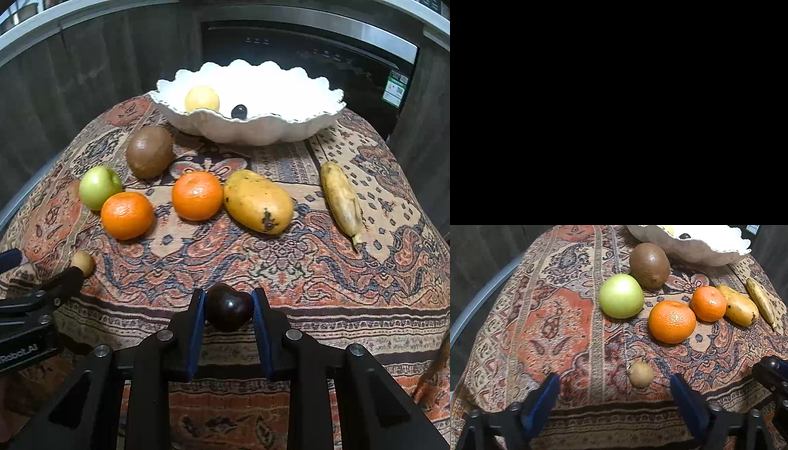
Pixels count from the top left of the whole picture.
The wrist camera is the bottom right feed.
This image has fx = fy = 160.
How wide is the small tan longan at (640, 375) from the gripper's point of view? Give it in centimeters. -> 2.2
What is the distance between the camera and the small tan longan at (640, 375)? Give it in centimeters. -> 12.7
